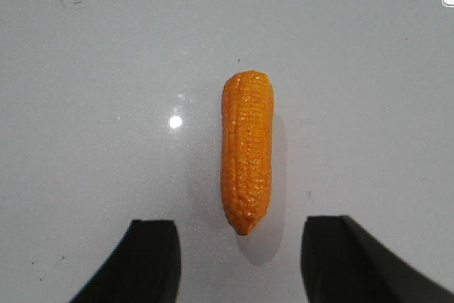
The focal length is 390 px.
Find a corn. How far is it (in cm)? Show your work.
Pixel: (248, 94)
Endpoints: (246, 234), (248, 71)
Size in pixels = sqrt((248 - 246)^2 + (234 - 71)^2) = 163 px
Real size: about 13.2 cm
Distance from the camera = focal length * real size / size in pixels = 390 * 13.2 / 163 = 31.6 cm
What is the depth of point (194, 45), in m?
0.399
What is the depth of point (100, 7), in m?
0.434
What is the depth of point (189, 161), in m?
0.340
